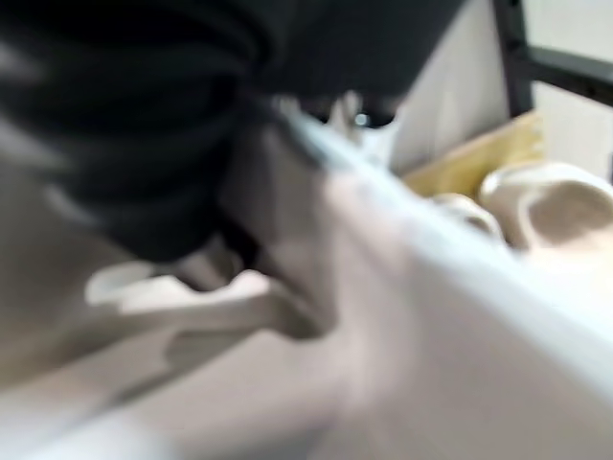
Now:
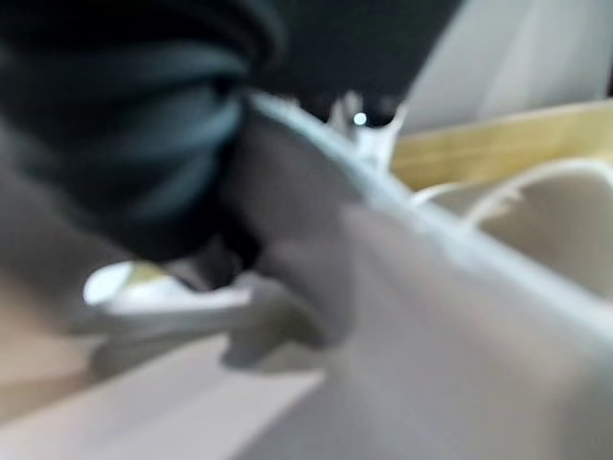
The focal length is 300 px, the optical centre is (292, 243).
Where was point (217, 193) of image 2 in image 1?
on the gripper
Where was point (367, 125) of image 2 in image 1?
on the gripper
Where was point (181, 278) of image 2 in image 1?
on the gripper
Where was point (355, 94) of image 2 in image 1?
on the gripper
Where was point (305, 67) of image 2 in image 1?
on the gripper
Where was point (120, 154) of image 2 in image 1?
on the gripper
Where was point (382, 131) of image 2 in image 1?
on the gripper
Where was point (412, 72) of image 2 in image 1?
on the gripper
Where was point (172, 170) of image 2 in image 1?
on the gripper
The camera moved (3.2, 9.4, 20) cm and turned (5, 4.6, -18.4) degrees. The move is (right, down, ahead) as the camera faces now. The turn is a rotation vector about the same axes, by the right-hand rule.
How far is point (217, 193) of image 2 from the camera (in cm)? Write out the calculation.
Match in image 1: it moves with the camera, so can't triangulate
Depth ≈ 8.0 cm
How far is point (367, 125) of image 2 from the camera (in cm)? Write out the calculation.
Match in image 1: it moves with the camera, so can't triangulate
Depth ≈ 11.6 cm
